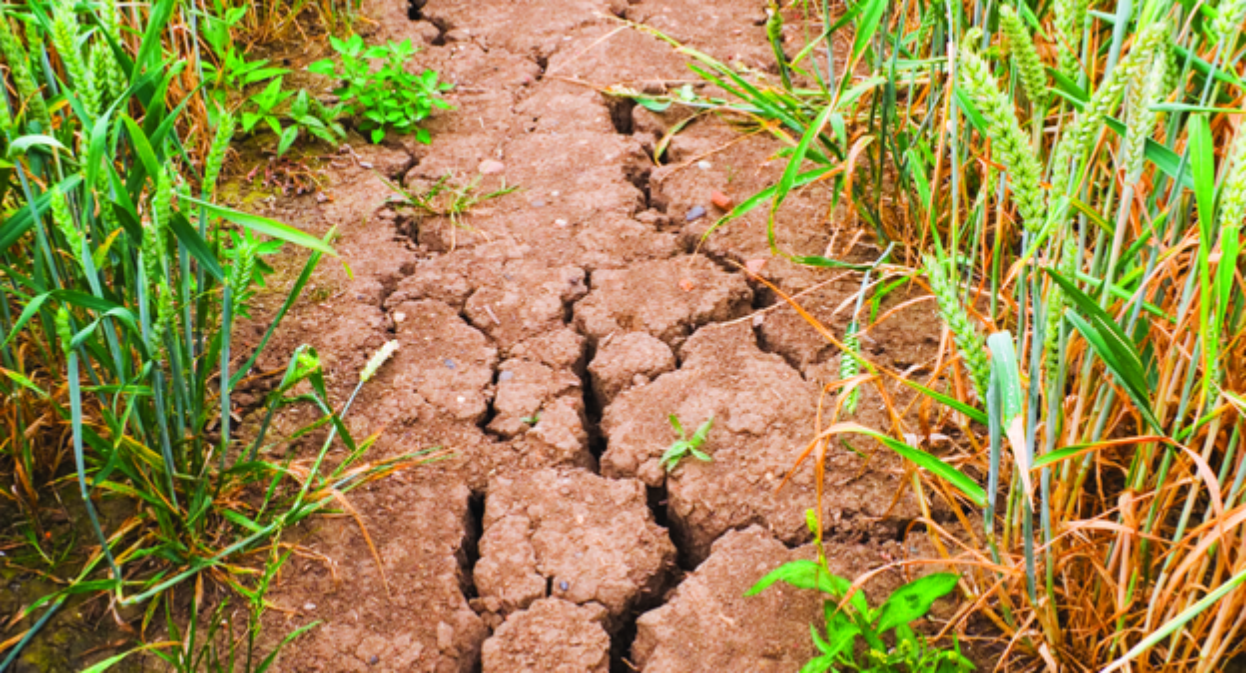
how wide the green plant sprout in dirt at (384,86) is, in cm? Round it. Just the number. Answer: 13
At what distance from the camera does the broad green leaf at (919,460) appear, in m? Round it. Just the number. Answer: 0.74
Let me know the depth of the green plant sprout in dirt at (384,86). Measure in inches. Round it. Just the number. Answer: 53
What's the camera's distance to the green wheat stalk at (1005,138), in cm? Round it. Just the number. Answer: 64
